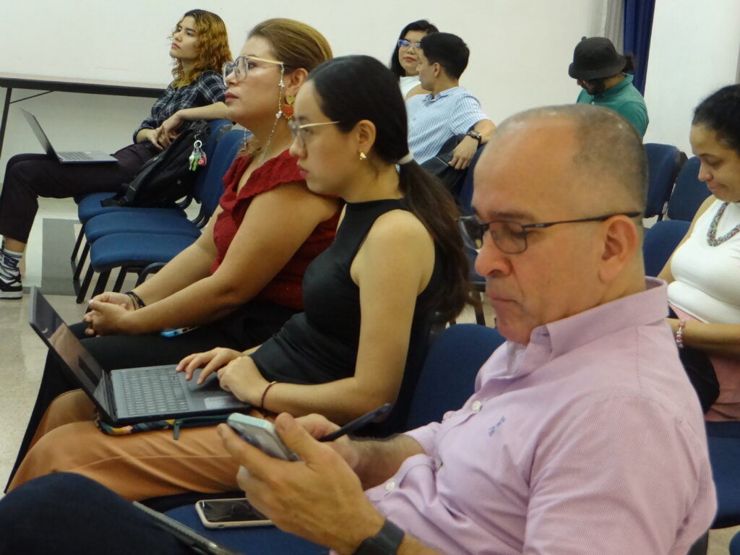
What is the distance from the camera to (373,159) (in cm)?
173

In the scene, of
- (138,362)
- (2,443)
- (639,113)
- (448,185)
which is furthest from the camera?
(639,113)

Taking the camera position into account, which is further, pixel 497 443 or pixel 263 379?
pixel 263 379

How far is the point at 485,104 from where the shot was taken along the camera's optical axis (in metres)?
6.88

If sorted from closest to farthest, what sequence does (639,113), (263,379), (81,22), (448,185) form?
(263,379)
(448,185)
(639,113)
(81,22)

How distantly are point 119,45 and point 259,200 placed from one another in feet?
14.9

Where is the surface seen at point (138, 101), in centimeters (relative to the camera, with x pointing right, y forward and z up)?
(-171, 626, 130)

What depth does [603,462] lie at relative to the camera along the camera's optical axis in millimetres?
905

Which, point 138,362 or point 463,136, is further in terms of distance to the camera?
point 463,136

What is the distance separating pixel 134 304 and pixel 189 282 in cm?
18

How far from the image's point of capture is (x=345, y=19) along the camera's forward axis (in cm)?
641

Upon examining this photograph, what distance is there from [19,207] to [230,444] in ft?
10.6

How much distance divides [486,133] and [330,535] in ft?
10.4

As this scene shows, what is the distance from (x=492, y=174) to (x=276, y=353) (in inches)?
32.8

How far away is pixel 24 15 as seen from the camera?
228 inches

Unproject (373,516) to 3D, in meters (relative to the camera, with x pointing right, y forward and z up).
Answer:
(0.00, 1.06, -0.30)

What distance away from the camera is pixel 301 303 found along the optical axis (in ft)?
6.88

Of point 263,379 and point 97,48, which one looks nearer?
point 263,379

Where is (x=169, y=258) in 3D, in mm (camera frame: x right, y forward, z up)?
(-724, 3070, 69)

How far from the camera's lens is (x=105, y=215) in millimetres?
3598

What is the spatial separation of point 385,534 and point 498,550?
0.46ft

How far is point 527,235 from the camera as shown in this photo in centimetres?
106

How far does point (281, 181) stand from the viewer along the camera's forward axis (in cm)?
197
